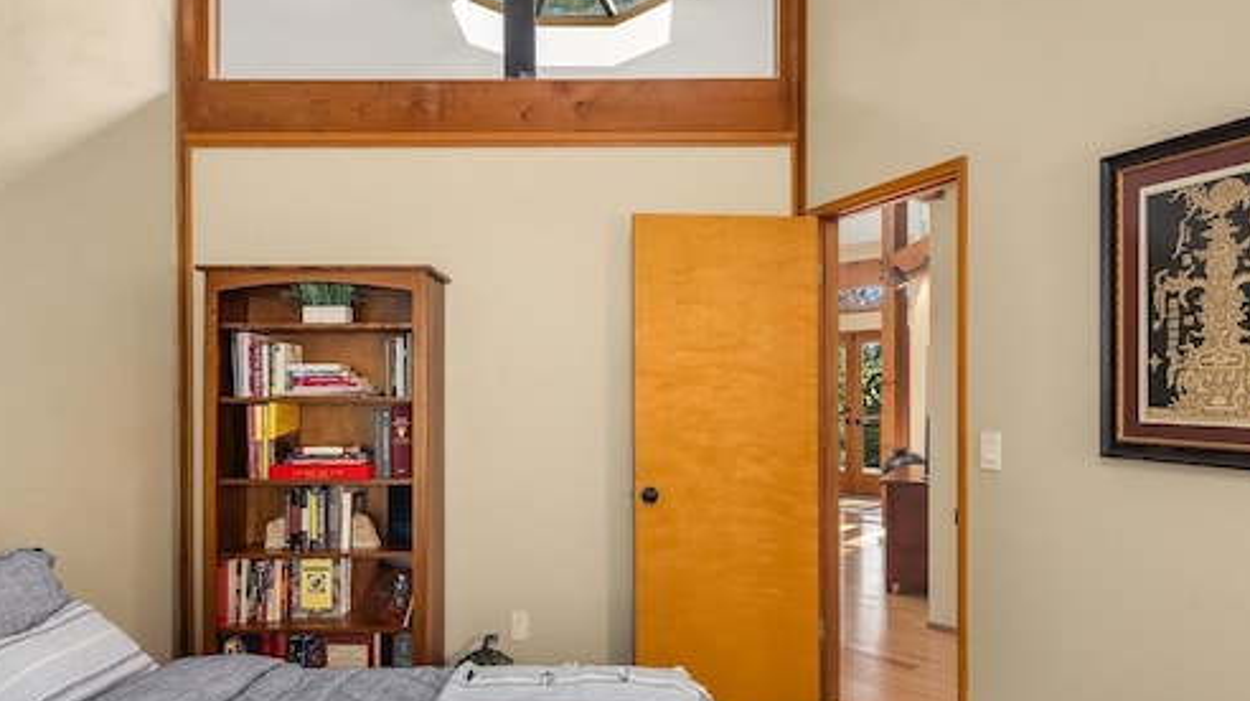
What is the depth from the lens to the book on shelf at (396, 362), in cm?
306.1
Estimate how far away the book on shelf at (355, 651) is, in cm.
301.4
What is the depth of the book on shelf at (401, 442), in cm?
304.9
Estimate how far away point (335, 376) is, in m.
3.008
